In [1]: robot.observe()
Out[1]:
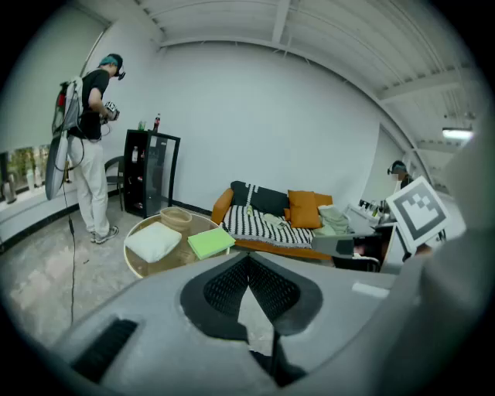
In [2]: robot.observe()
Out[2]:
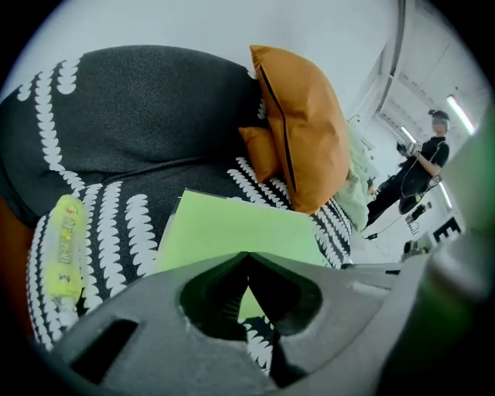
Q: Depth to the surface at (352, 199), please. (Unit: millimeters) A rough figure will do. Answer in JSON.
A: {"value_mm": 427}
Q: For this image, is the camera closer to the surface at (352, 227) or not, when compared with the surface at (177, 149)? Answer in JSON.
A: {"value": false}
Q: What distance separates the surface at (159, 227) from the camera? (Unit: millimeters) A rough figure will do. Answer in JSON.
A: {"value_mm": 171}
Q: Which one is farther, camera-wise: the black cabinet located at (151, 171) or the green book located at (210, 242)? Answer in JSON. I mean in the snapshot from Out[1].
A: {"value": "black cabinet"}
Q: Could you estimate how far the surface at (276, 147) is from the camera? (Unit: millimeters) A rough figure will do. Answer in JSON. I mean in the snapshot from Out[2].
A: {"value_mm": 337}
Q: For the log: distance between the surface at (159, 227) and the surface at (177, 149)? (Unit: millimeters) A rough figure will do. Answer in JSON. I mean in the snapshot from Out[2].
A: {"value_mm": 209}
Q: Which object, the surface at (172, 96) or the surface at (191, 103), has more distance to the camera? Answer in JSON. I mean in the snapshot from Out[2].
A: {"value": "surface at (191, 103)"}
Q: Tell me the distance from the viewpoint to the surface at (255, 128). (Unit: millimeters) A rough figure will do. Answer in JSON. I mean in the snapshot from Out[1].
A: {"value_mm": 1388}
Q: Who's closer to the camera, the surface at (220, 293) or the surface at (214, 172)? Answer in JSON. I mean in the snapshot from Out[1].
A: {"value": "surface at (220, 293)"}
